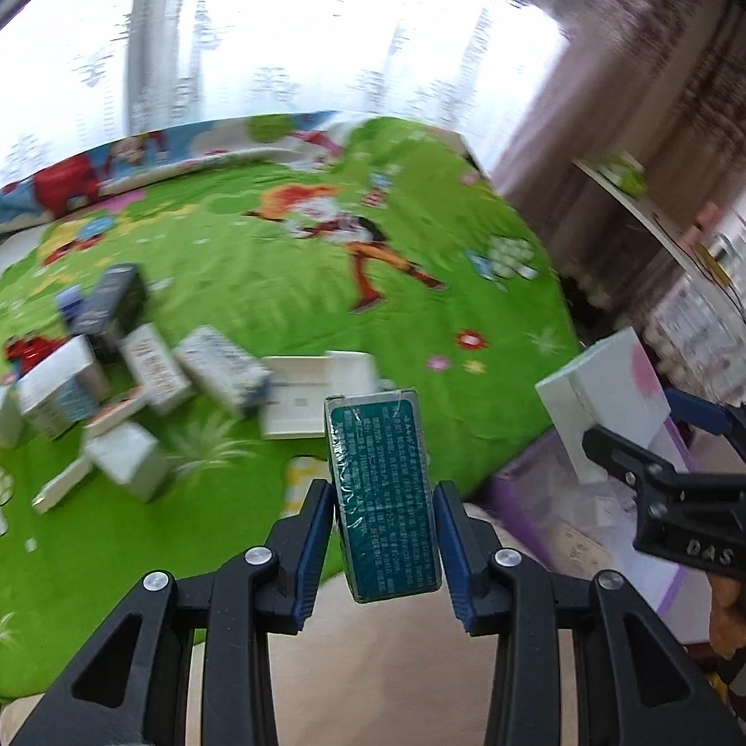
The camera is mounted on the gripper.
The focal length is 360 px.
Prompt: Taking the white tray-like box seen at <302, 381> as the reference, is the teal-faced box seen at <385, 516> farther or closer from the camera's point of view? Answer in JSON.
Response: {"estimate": "closer"}

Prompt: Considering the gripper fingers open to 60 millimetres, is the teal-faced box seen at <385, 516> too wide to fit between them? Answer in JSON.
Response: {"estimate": false}

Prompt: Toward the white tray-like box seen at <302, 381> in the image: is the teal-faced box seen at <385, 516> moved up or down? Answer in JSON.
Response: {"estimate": "up"}

